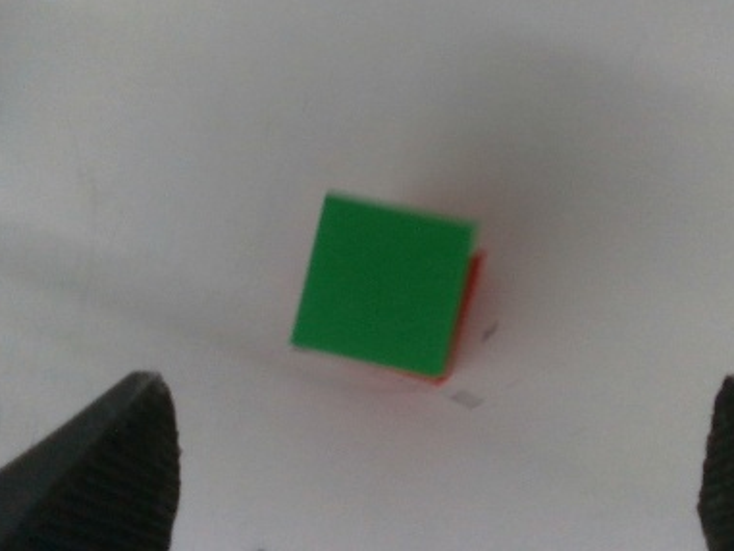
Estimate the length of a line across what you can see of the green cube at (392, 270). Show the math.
Actual span ≈ 4.7 cm
Opposite edges: (370, 362), (408, 209)
Span in pixels = √((408 - 370)² + (362 - 209)²) = 158 px
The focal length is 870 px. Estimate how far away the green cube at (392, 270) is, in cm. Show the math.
Depth = focal length · actual span / span in pixels = 870 · 4.7 / 158 = 25.9 cm
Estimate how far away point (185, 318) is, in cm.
37.1
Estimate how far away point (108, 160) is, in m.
0.38
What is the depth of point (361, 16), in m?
0.38
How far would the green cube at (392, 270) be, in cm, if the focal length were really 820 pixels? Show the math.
Depth = focal length · actual span / span in pixels = 820 · 4.7 / 158 = 24.4 cm
